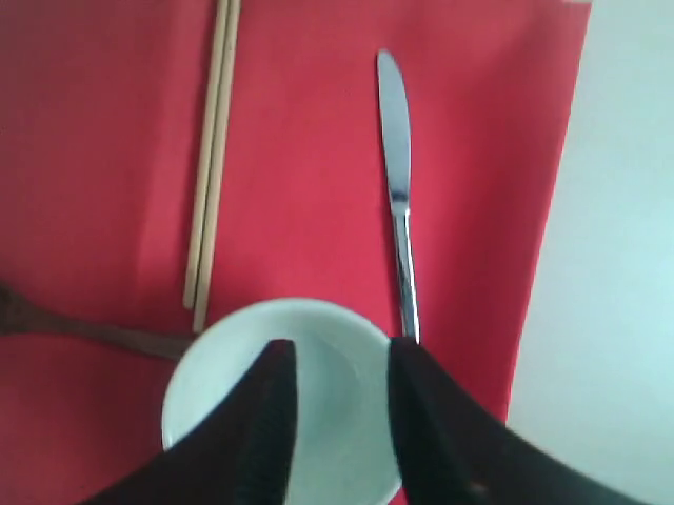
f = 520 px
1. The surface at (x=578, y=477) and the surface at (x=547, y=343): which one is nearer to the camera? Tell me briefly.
Looks like the surface at (x=578, y=477).
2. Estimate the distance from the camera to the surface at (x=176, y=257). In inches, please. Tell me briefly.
It's roughly 12.3 inches from the lens.
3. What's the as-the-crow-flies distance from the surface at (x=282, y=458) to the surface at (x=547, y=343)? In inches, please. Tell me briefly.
10.7 inches or so.
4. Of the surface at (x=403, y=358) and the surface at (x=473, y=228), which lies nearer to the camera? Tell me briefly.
The surface at (x=403, y=358) is nearer.
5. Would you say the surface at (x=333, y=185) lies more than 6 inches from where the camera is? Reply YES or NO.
YES.
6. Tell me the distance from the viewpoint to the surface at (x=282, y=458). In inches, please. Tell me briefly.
It's 3.9 inches away.
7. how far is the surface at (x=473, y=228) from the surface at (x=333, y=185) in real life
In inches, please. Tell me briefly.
Somewhere around 3.5 inches.
